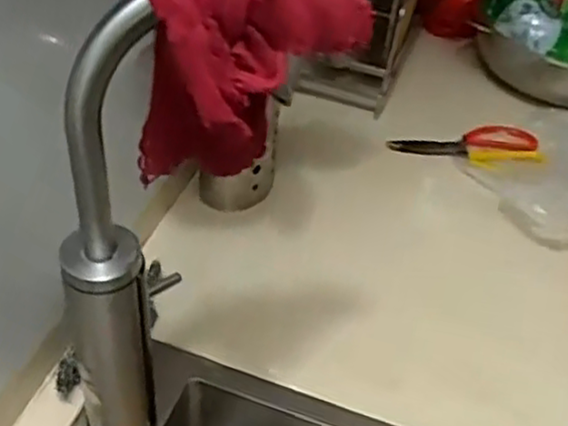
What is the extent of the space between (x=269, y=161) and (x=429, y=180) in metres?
0.22

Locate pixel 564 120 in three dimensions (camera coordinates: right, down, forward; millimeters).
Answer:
(376, -124, 985)

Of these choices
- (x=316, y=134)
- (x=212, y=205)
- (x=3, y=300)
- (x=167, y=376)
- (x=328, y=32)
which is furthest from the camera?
(x=316, y=134)

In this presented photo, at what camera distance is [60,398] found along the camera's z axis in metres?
0.65

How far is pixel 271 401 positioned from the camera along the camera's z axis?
675 millimetres

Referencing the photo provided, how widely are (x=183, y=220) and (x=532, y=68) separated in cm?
55.9

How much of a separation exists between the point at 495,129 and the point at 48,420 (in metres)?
0.69

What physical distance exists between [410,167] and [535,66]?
9.95 inches

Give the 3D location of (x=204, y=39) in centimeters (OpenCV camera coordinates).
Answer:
(-4.1, -9.1, 37.7)

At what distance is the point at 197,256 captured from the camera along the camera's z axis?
76.7 cm

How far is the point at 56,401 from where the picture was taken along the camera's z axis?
645 millimetres

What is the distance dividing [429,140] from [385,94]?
3.49 inches

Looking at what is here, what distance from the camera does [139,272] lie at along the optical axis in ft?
1.63

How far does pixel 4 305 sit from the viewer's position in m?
0.60

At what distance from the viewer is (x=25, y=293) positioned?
604 millimetres

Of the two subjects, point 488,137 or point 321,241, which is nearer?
point 321,241

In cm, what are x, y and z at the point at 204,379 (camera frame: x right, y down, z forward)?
(-7.6, 15.9, 68.5)

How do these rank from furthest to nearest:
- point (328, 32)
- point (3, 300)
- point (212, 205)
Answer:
point (212, 205) → point (3, 300) → point (328, 32)

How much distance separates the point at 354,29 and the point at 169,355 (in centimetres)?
39.6

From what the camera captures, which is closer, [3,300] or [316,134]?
[3,300]

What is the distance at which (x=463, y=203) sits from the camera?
92.4 centimetres

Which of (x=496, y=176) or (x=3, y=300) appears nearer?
(x=3, y=300)

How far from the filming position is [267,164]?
2.765 feet
